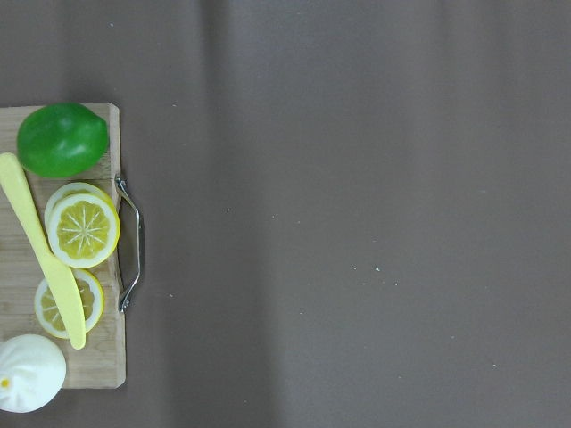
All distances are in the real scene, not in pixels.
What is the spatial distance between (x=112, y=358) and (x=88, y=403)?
5.6 cm

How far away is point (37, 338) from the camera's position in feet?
1.088

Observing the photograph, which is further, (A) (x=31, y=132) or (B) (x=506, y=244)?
(B) (x=506, y=244)

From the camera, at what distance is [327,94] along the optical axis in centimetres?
35.1

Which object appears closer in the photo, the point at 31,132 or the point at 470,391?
the point at 31,132

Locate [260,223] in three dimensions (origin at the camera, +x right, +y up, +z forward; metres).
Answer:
(-0.023, -0.009, 0.352)

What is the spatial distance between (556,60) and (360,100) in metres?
0.164

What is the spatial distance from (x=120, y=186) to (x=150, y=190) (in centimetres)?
2.4

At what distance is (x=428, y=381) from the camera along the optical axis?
13.46 inches

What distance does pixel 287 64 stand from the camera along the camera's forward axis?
0.354 m

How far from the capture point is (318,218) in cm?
34.9

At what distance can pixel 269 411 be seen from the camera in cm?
34.9

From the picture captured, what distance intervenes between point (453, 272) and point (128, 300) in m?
0.275

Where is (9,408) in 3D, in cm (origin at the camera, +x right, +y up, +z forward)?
(-21.1, -15.0, 31.2)

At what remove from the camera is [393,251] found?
1.133ft

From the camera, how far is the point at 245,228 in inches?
13.89

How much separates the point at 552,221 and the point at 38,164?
40.6cm

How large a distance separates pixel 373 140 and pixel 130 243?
22.6 centimetres

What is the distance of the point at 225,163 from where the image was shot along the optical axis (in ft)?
1.164

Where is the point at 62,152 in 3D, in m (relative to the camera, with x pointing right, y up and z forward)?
(-0.164, 0.044, 0.303)

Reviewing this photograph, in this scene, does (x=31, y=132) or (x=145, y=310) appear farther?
(x=145, y=310)
